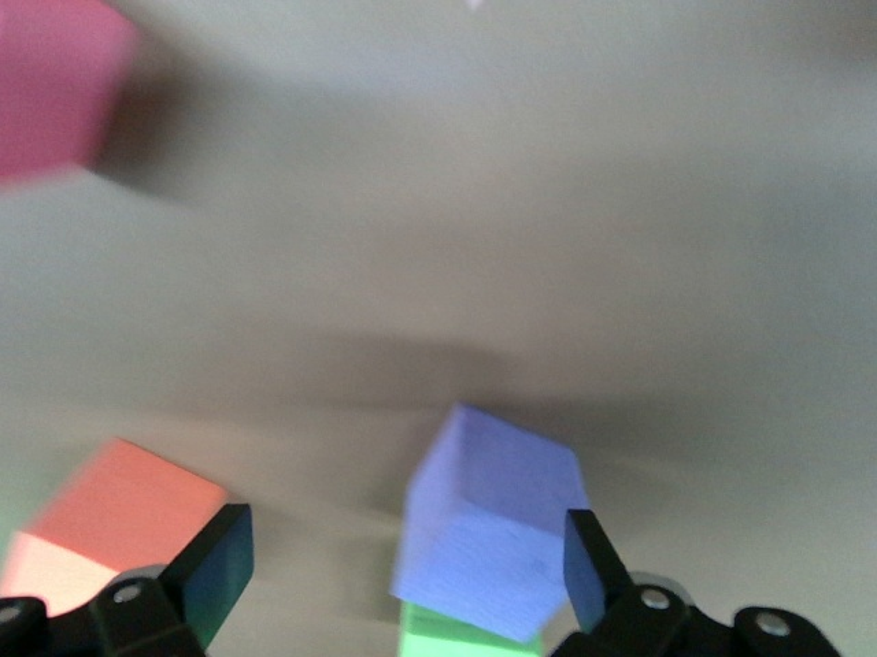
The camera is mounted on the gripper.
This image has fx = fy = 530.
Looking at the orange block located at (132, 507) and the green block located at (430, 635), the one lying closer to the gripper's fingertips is the green block.
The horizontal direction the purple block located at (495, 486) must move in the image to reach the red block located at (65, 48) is left.
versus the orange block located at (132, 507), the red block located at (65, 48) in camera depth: closer
